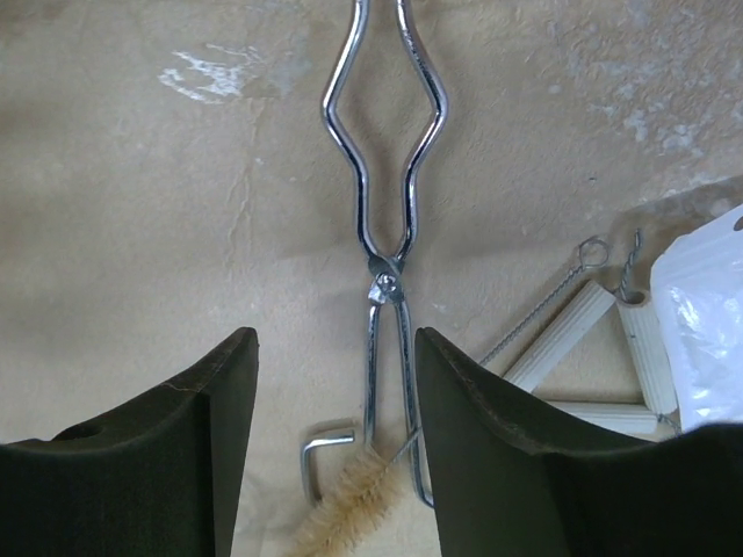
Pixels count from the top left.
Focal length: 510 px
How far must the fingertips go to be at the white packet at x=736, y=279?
The distance separating the white packet at x=736, y=279 from the fingertips is 133 mm.
